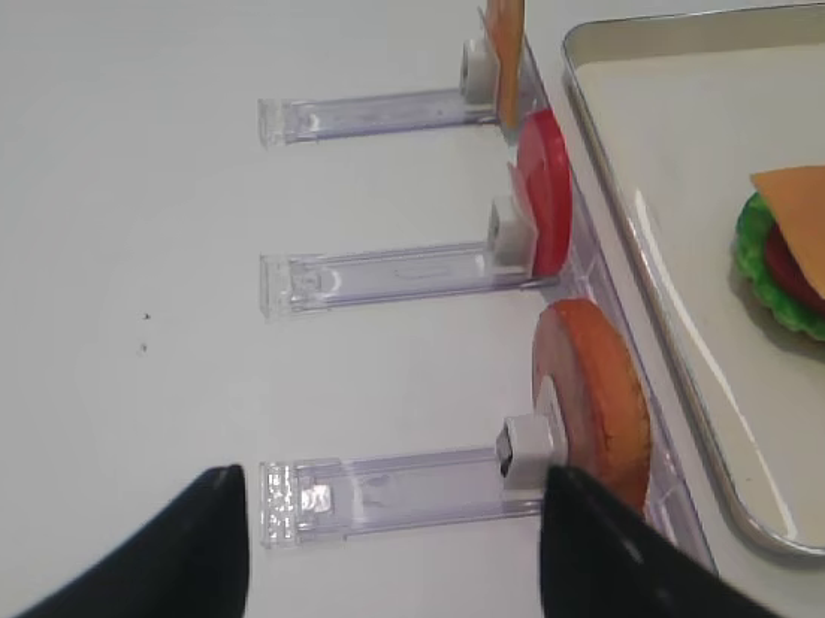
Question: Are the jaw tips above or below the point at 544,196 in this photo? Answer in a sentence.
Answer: In the photo, the jaw tips are below the point at 544,196.

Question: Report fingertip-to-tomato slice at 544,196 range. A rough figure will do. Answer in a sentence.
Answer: The distance from the fingertips to the tomato slice at 544,196 is 258 mm.

